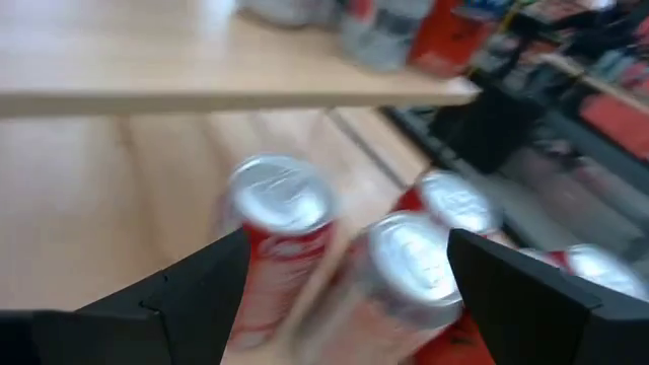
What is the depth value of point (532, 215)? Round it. Around 2.25 metres
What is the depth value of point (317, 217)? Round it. Around 0.16 metres
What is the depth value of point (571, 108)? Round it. Around 2.20 metres
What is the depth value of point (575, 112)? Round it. Around 2.19 metres
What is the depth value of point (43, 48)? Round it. Around 0.14 metres
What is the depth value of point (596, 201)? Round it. Around 2.40 metres
